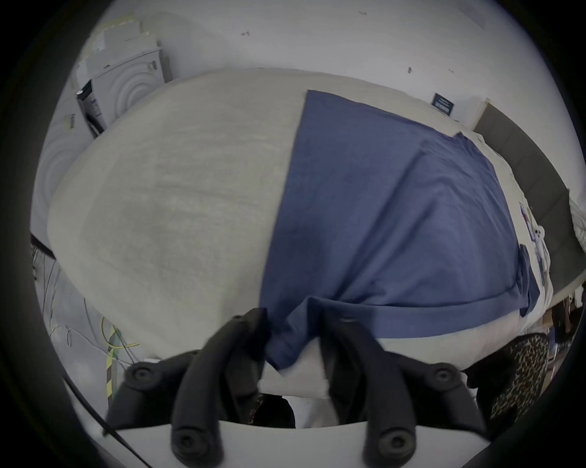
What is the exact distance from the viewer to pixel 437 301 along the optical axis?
12.4 cm

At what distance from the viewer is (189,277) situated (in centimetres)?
12.1

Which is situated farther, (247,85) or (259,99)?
(247,85)

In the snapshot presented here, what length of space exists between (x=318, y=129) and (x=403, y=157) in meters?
0.142

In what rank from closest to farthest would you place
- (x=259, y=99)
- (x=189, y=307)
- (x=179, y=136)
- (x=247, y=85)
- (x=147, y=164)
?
(x=189, y=307) → (x=147, y=164) → (x=179, y=136) → (x=259, y=99) → (x=247, y=85)

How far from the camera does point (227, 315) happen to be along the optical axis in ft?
0.362

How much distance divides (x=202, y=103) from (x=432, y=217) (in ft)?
1.667

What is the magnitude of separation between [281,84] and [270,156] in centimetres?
37.9

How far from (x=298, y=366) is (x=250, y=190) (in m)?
0.162

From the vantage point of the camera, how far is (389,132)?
26.3 centimetres

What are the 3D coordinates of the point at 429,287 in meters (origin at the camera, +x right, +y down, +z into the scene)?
(0.134, 0.053, 0.131)

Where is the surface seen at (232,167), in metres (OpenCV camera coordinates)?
(-0.070, -0.077, 0.182)

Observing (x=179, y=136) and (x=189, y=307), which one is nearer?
(x=189, y=307)

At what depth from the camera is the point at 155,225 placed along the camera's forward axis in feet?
0.461

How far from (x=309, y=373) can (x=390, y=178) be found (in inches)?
8.94

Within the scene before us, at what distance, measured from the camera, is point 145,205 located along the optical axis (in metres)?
0.152

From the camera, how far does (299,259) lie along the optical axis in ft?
0.443

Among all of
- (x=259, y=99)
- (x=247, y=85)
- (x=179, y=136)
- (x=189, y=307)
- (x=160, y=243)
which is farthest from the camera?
(x=247, y=85)

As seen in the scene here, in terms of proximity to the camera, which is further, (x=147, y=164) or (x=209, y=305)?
(x=147, y=164)

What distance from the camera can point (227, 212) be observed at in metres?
0.152

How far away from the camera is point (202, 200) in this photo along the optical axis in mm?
157

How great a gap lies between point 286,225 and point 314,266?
0.043 m

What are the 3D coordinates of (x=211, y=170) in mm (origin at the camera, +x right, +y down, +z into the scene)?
(-96, -75, 179)
